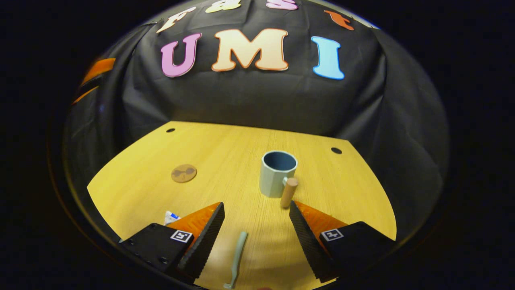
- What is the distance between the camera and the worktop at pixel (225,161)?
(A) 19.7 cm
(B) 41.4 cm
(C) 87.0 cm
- B
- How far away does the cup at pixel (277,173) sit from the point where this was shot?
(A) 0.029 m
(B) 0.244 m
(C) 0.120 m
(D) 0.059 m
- B
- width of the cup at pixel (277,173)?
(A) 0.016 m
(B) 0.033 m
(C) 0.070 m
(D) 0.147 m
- C
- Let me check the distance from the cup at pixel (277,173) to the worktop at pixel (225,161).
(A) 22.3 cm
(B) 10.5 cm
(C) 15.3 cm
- A
